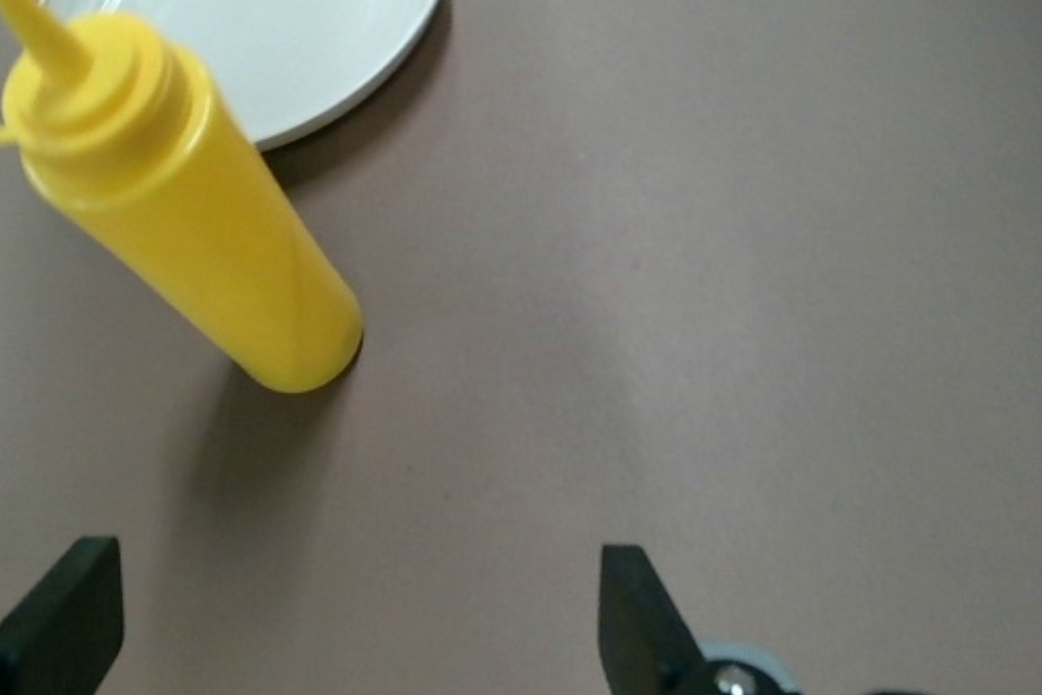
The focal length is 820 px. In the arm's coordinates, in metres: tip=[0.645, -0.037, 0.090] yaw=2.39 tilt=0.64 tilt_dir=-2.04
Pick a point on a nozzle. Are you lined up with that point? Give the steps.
Nozzle: pixel (62, 58)
Going straight down, the gripper lands at: (448, 608)
Gap right in the image ≈ -0.048 m
Gap up in the image ≈ 0.088 m
Image right, in the arm's axes = (cos(yaw), sin(yaw)) = (cos(2.39), sin(2.39)) = (-0.731, 0.683)
Image up, in the arm's axes = (-sin(yaw), cos(yaw)) = (-0.683, -0.731)
Move = gap right × image right + gap up × image up = -0.048 × (-0.731, 0.683) + 0.088 × (-0.683, -0.731) = (-0.025, -0.097) m
Target = tip + move = (0.645, -0.037) + (-0.025, -0.097) = (0.620, -0.134) m
Distance to move = √((-0.025)² + (-0.097)²) = 0.100 m
Lined up (within 0.02 m)? 0.100 ≥ 0.02, so no
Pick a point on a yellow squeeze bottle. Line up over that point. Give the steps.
Yellow squeeze bottle: pixel (127, 134)
Going straight down, the gripper lands at: (448, 608)
Gap right in the image ≈ -0.041 m
Gap up in the image ≈ 0.079 m
Image right, in the arm's axes = (cos(yaw), sin(yaw)) = (cos(2.39), sin(2.39)) = (-0.731, 0.683)
Image up, in the arm's axes = (-sin(yaw), cos(yaw)) = (-0.683, -0.731)
Move = gap right × image right + gap up × image up = -0.041 × (-0.731, 0.683) + 0.079 × (-0.683, -0.731) = (-0.024, -0.086) m
Target = tip + move = (0.645, -0.037) + (-0.024, -0.086) = (0.621, -0.123) m
Distance to move = √((-0.024)² + (-0.086)²) = 0.089 m
Lined up before the move (within 0.02 m)? 0.089 ≥ 0.02, so no
